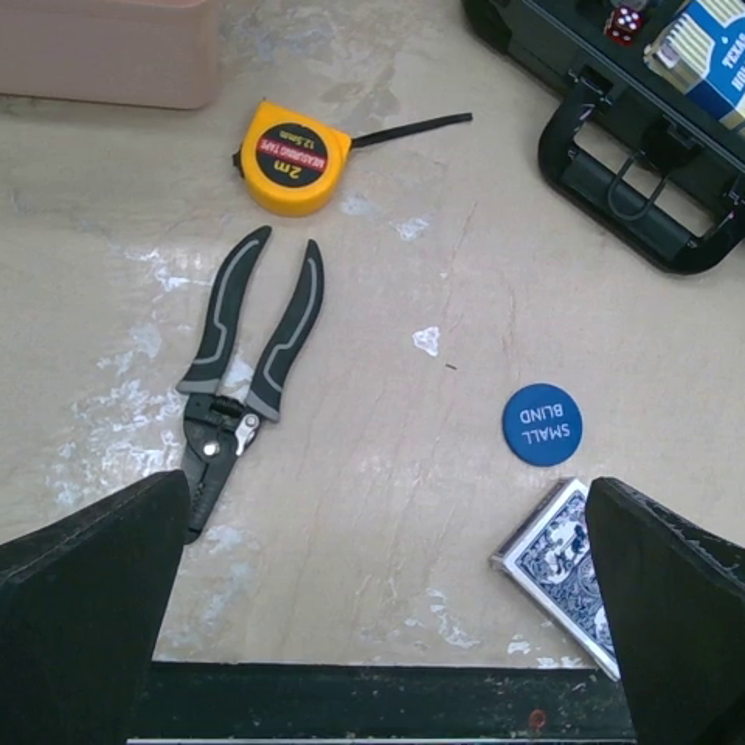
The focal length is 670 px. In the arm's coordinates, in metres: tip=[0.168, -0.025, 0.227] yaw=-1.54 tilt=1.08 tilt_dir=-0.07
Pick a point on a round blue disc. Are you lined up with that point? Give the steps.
Round blue disc: at (540, 415)
Spot straight below the gripper: (324, 511)
Gap right in the picture ≈ 0.124 m
Gap up in the picture ≈ 0.058 m
Picture right, in the arm's axes = (cos(yaw), sin(yaw)) = (cos(-1.54), sin(-1.54)) = (0.031, -1.000)
Picture up, in the arm's axes = (-sin(yaw), cos(yaw)) = (1.000, 0.031)
Move = gap right * picture right + gap up * picture up = 0.124 * (0.031, -1.000) + 0.058 * (1.000, 0.031) = (0.062, -0.122) m
New position = tip + move = (0.168, -0.025) + (0.062, -0.122) = (0.230, -0.147) m
Length of the move = sqrt(0.062^2 + (-0.122)^2) = 0.137 m
Lined up (within 0.02 m)? 0.137 >= 0.02, so no
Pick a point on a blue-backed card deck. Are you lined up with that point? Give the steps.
Blue-backed card deck: at (545, 559)
Spot straight below the gripper: (324, 511)
Gap right in the picture ≈ 0.118 m
Gap up in the picture ≈ -0.024 m
Picture right, in the arm's axes = (cos(yaw), sin(yaw)) = (cos(-1.54), sin(-1.54)) = (0.031, -1.000)
Picture up, in the arm's axes = (-sin(yaw), cos(yaw)) = (1.000, 0.031)
Move = gap right * picture right + gap up * picture up = 0.118 * (0.031, -1.000) + (-0.024) * (1.000, 0.031) = (-0.020, -0.119) m
New position = tip + move = (0.168, -0.025) + (-0.020, -0.119) = (0.148, -0.144) m
Length of the move = sqrt((-0.020)^2 + (-0.119)^2) = 0.121 m
Lined up (within 0.02 m)? 0.121 >= 0.02, so no
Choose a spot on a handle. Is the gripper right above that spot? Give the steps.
Handle: at (263, 402)
Spot straight below the gripper: (324, 511)
Gap right in the picture ≈ -0.036 m
Gap up in the picture ≈ 0.056 m
Picture right, in the arm's axes = (cos(yaw), sin(yaw)) = (cos(-1.54), sin(-1.54)) = (0.031, -1.000)
Picture up, in the arm's axes = (-sin(yaw), cos(yaw)) = (1.000, 0.031)
Move = gap right * picture right + gap up * picture up = -0.036 * (0.031, -1.000) + 0.056 * (1.000, 0.031) = (0.055, 0.038) m
New position = tip + move = (0.168, -0.025) + (0.055, 0.038) = (0.223, 0.013) m
Length of the move = sqrt(0.055^2 + 0.038^2) = 0.067 m
Lined up (within 0.02 m)? 0.067 >= 0.02, so no
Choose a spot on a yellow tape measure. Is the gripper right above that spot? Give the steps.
Yellow tape measure: at (289, 162)
Spot straight below the gripper: (324, 511)
Gap right in the picture ≈ -0.030 m
Gap up in the picture ≈ 0.192 m
Picture right, in the arm's axes = (cos(yaw), sin(yaw)) = (cos(-1.54), sin(-1.54)) = (0.031, -1.000)
Picture up, in the arm's axes = (-sin(yaw), cos(yaw)) = (1.000, 0.031)
Move = gap right * picture right + gap up * picture up = -0.030 * (0.031, -1.000) + 0.192 * (1.000, 0.031) = (0.191, 0.036) m
New position = tip + move = (0.168, -0.025) + (0.191, 0.036) = (0.359, 0.011) m
Length of the move = sqrt(0.191^2 + 0.036^2) = 0.194 m
Lined up (within 0.02 m)? 0.194 >= 0.02, so no
